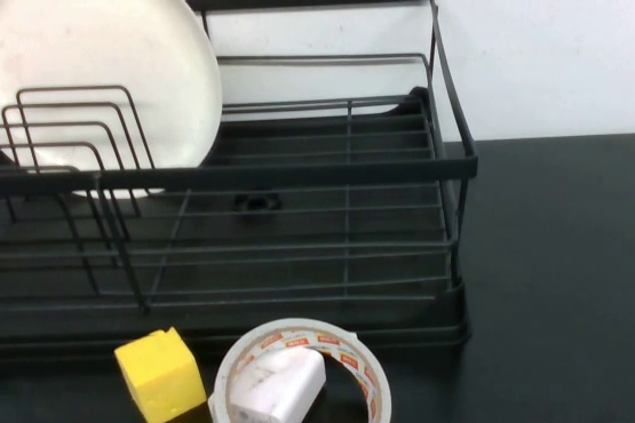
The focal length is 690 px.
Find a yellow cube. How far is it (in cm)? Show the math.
Pixel: (158, 366)
Edge pixels: (145, 337), (179, 414)
Size in pixels = √((179 − 145)² + (414 − 337)²) = 84 px
Real size ≈ 4.9 cm
Distance from the camera = focal length × real size / size in pixels = 690 × 4.9 / 84 = 40.3 cm
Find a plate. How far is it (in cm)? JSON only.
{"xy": [145, 48], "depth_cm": 50.7}
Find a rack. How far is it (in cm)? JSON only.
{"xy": [322, 208], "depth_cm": 54.9}
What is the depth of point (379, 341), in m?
0.435
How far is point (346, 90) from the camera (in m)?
0.642
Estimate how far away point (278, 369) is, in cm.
39.2
